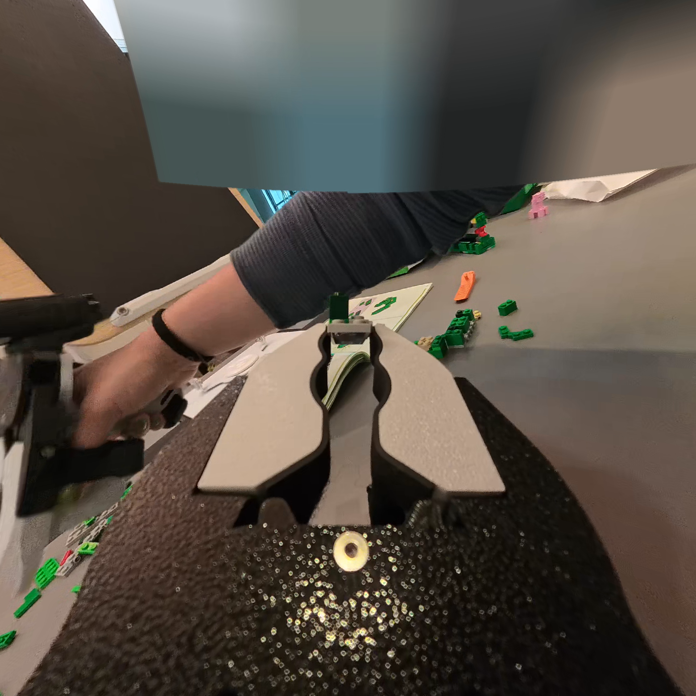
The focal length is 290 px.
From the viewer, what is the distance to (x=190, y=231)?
437mm

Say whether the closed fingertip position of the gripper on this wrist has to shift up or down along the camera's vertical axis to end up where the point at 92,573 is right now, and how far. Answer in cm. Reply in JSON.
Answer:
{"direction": "down", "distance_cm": 4.7}

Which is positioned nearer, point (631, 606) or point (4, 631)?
point (631, 606)

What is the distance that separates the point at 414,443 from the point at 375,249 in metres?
0.181

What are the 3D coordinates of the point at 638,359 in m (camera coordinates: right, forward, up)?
(0.189, 0.190, -0.008)

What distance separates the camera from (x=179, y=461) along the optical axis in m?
0.068

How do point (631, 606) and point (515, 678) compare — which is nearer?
point (515, 678)

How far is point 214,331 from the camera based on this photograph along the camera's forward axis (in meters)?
0.226

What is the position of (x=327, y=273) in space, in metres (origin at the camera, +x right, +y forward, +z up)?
(-0.016, 0.226, 0.057)

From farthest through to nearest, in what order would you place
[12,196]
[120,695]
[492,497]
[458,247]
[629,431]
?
[458,247]
[12,196]
[629,431]
[492,497]
[120,695]

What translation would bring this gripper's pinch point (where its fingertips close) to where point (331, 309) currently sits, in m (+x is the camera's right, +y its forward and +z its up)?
(-0.007, -0.025, 0.007)

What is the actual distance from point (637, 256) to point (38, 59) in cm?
75.6

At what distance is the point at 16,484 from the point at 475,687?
244 millimetres

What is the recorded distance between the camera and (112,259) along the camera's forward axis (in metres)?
0.375

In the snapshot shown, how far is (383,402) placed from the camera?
3.71 inches

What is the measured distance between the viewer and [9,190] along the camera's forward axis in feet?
1.106

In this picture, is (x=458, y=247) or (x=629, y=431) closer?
(x=629, y=431)

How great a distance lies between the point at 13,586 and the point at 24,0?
27.02 inches

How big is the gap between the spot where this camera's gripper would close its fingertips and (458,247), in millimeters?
483

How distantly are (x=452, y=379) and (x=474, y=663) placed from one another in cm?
6.6

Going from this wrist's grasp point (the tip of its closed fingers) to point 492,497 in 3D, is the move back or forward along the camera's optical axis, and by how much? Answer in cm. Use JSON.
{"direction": "back", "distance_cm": 8.2}

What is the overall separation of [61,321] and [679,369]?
1.281 feet

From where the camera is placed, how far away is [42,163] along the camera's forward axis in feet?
1.179

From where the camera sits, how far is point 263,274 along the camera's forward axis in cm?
21.9

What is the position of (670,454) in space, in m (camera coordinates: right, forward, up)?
(0.154, 0.139, -0.051)

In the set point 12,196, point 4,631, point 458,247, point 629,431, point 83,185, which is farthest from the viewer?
point 458,247

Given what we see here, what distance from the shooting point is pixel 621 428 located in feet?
0.521
